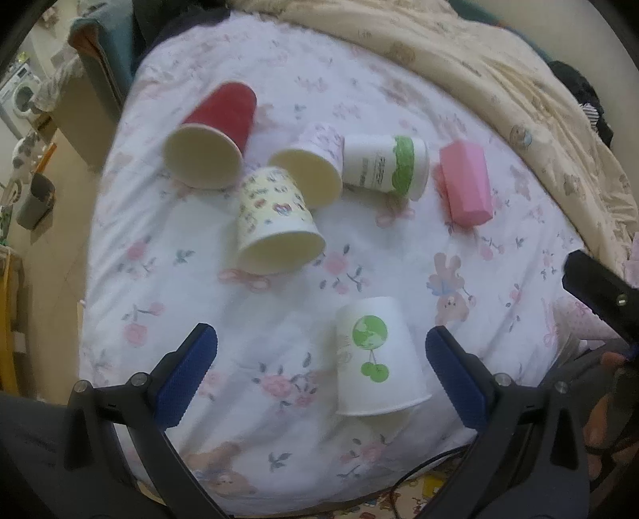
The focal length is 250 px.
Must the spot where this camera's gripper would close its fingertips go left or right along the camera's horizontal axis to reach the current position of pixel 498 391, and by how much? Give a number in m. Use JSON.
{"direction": "right", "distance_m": 0.058}

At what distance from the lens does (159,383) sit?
0.202 ft

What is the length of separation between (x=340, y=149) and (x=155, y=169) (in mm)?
205

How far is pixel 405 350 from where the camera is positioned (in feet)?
0.49

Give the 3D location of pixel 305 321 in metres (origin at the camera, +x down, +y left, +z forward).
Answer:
(0.055, 0.013, 0.203)

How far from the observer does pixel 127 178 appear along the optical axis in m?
0.20

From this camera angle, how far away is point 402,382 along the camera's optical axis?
0.439ft

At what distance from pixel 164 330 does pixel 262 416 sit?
0.353ft

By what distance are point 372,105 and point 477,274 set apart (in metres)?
0.28

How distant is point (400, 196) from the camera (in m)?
0.24

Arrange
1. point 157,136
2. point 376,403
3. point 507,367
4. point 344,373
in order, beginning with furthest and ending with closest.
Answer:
point 157,136 > point 507,367 > point 344,373 > point 376,403

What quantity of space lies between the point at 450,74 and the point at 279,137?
0.36 meters

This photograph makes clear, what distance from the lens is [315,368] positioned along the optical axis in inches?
7.37

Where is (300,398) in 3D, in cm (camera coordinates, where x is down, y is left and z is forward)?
(11.4, 1.6, 17.4)

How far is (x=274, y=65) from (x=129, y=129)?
25.9 centimetres

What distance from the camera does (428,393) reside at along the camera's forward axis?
0.13 metres

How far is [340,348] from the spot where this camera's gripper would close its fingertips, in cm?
4.9

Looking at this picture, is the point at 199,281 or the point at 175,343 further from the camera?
the point at 199,281

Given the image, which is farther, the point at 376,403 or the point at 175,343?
the point at 175,343

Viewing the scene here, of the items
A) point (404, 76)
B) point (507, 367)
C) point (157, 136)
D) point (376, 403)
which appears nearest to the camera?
point (376, 403)

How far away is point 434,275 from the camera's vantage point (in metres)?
0.23

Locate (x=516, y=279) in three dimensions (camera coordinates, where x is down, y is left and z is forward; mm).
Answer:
(29, -248, 237)

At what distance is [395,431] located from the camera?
0.530 feet

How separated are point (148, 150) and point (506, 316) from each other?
458 mm

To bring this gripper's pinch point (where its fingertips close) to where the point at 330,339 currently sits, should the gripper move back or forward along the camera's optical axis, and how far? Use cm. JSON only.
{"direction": "forward", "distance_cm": 6.9}

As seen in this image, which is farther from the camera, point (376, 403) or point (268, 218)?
point (268, 218)

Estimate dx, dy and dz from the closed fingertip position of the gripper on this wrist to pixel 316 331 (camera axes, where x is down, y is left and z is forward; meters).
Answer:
(0.029, 0.004, 0.070)
